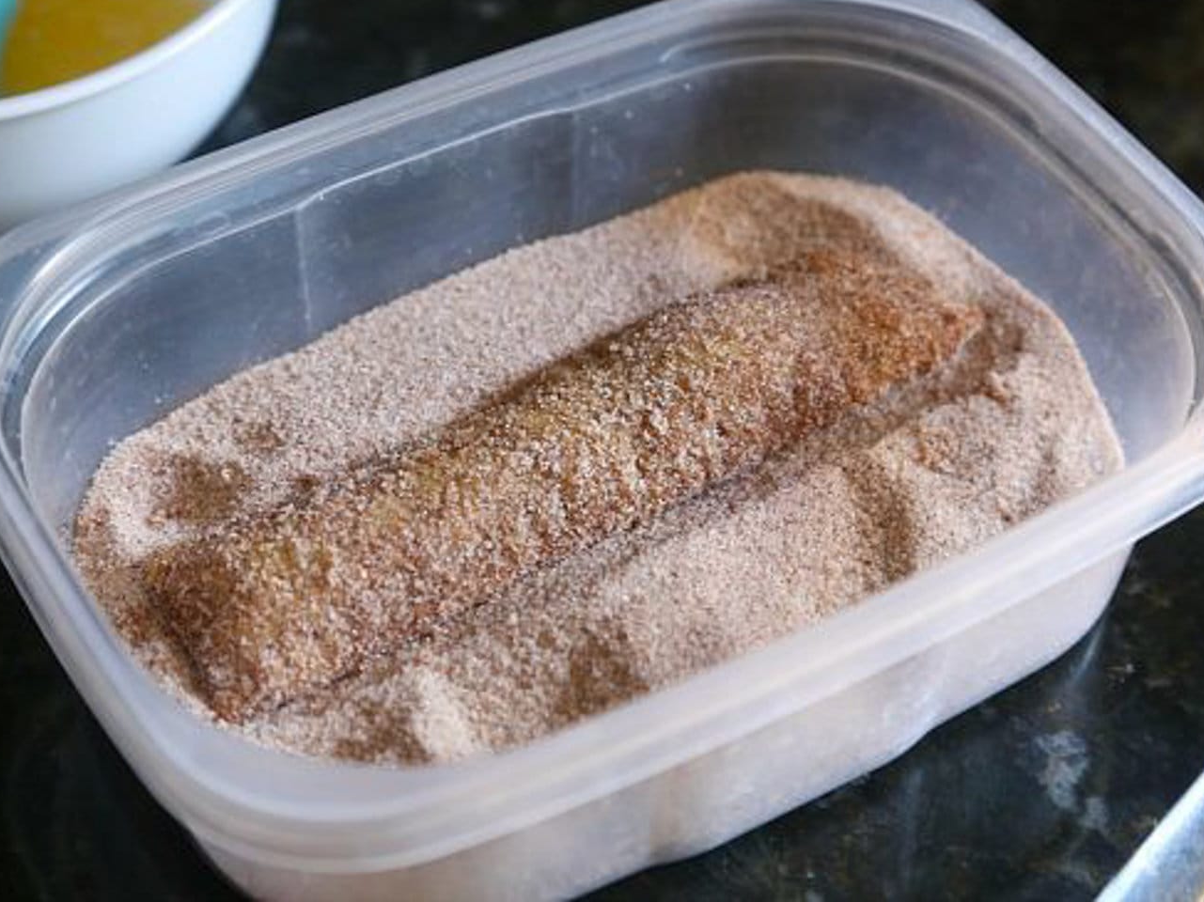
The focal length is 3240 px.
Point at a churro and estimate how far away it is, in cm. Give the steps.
Pixel: (545, 475)
Endpoints: (184, 645), (929, 289)
Span in the image = sqrt((929 - 184)^2 + (645 - 289)^2) = 826 px
Actual span: about 11.8 cm
Depth = focal length * actual span / span in the image = 3240 * 11.8 / 826 = 46.3 cm
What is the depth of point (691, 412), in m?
0.471
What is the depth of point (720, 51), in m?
0.518
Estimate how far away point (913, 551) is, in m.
0.459
